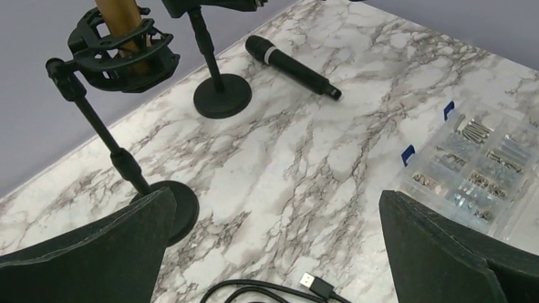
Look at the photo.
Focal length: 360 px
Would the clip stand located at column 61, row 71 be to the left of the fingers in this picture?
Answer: yes
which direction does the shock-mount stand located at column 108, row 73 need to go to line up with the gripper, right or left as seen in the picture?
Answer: right
